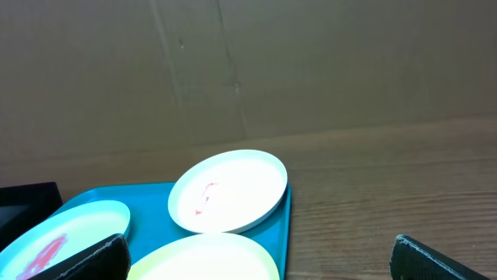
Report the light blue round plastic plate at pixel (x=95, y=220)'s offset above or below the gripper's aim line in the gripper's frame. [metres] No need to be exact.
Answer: Down by 0.22 m.
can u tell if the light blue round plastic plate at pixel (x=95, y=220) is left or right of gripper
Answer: Left.
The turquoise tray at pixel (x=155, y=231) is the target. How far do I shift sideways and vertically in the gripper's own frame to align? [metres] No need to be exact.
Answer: Left by 0.15 m, then down by 0.20 m.
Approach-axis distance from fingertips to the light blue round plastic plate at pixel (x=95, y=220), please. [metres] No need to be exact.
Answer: About 0.28 m.
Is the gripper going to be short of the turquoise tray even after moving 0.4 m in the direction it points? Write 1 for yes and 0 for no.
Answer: 0
